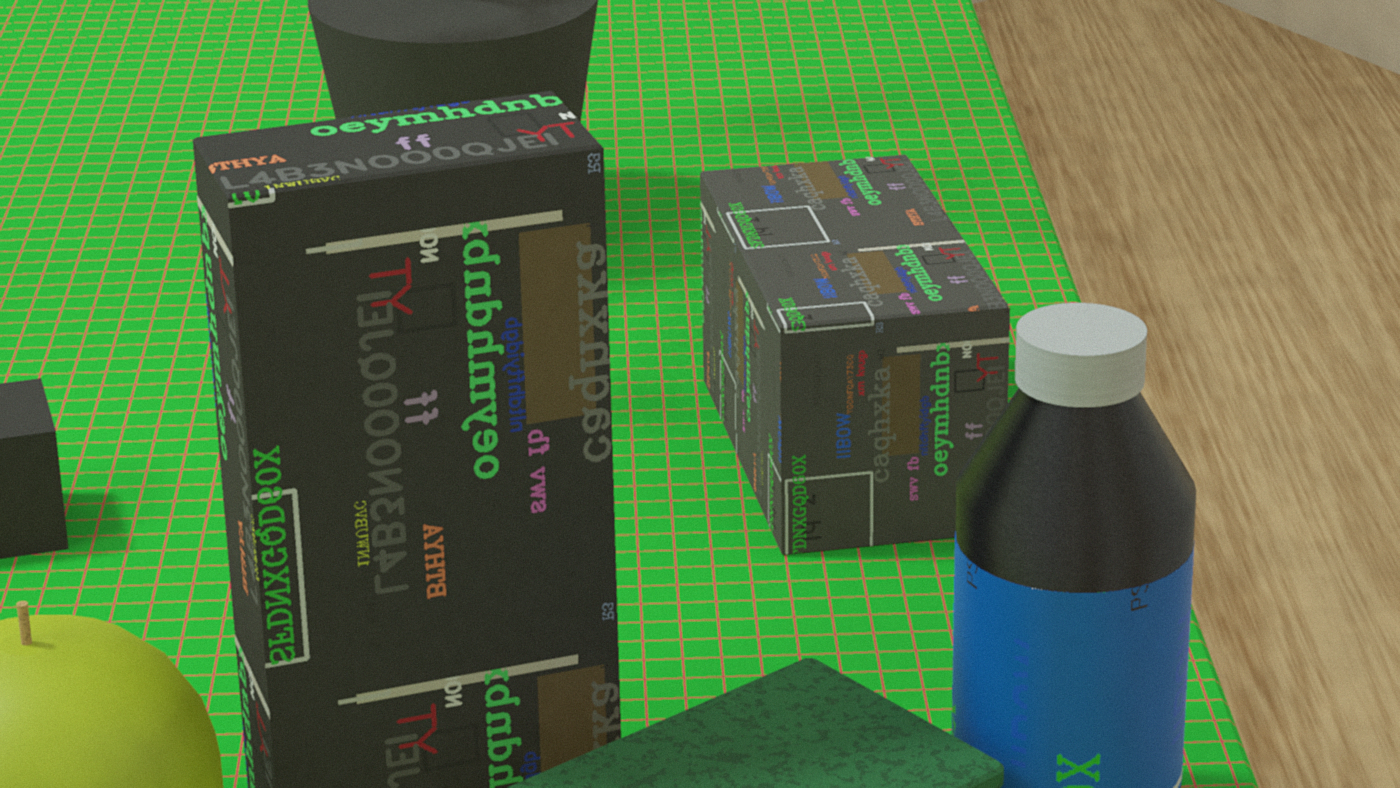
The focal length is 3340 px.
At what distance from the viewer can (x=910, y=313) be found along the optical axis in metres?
0.936

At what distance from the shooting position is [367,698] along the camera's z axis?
0.799m

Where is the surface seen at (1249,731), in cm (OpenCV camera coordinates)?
(43.8, 26.9, 266.4)

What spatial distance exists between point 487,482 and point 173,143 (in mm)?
523

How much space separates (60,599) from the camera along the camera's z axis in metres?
0.944

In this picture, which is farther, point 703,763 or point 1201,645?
point 1201,645

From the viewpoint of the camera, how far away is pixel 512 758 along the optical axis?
819 millimetres

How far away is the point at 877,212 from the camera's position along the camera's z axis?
1.004 meters

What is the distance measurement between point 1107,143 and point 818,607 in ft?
9.777

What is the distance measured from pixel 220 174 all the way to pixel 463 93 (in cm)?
36.7

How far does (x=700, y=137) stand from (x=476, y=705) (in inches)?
19.48

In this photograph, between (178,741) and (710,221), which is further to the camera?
(710,221)

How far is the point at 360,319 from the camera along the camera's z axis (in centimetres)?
75.8

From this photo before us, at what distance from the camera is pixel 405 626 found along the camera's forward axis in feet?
2.606

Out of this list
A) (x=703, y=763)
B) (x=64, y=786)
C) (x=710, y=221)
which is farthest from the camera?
(x=710, y=221)

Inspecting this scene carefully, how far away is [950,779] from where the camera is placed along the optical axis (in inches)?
30.74

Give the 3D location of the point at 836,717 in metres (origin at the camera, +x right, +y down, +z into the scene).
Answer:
(0.033, 0.078, 0.807)

